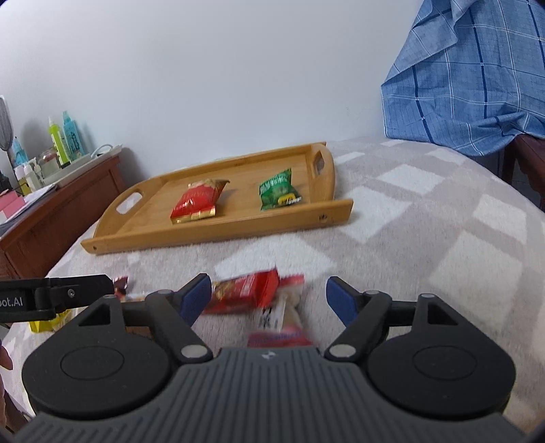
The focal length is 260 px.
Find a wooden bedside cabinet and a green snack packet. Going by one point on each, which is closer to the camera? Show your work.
Wooden bedside cabinet: pixel (51, 211), depth ≈ 41.8 cm
Green snack packet: pixel (277, 189), depth ≈ 28.6 cm
Comparison: 28.6 < 41.8
Answer: green snack packet
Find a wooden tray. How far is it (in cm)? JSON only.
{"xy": [238, 225], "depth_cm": 26.4}
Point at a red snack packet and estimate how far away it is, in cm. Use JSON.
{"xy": [197, 201], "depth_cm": 30.1}
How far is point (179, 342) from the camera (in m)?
0.06
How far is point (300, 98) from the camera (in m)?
0.63
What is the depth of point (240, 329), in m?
0.18
